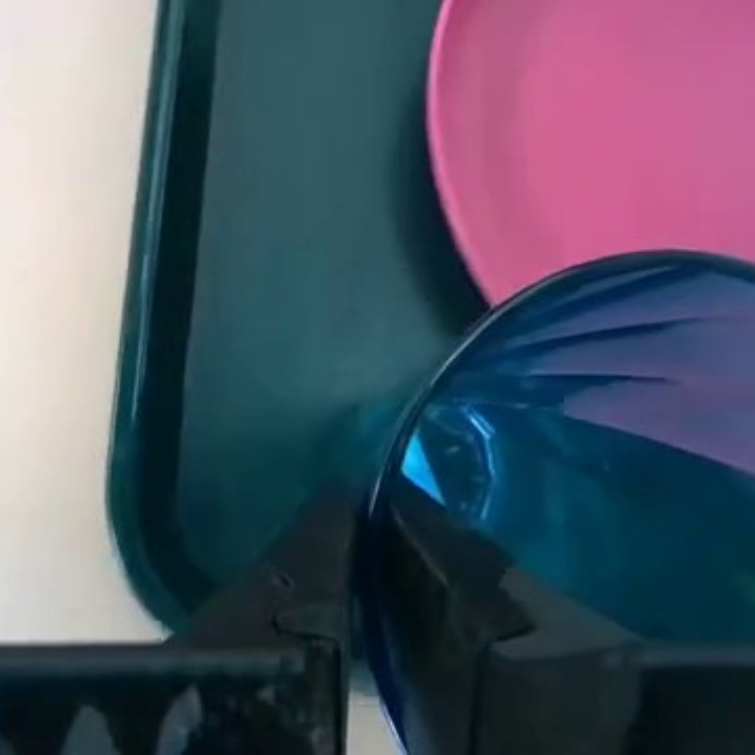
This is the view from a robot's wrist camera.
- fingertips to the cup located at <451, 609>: 0.044m.
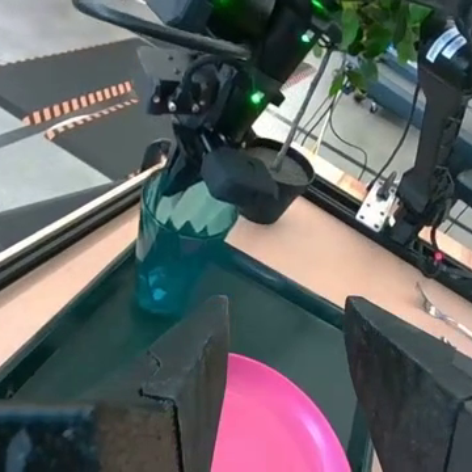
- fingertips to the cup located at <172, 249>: 0.333m.
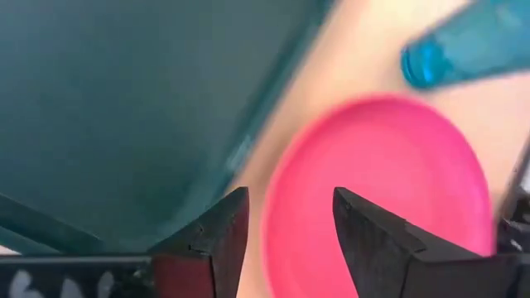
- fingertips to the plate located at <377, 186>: 0.223m.
